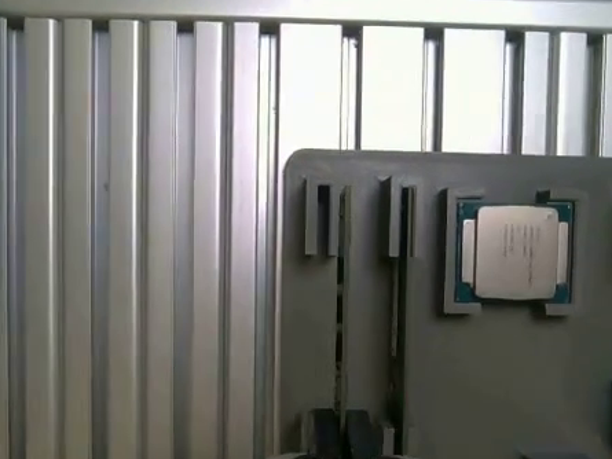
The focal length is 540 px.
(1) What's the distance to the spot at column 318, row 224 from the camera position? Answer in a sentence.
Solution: The spot at column 318, row 224 sits about 9.4 inches away.
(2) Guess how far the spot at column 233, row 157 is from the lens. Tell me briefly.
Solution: Maybe 10.4 inches.
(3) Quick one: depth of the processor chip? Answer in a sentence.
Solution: I'd say 9.7 inches.
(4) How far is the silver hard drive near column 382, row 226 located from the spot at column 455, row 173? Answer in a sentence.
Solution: I don't see the silver hard drive anywhere in the frame.
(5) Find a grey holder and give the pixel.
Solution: column 472, row 379
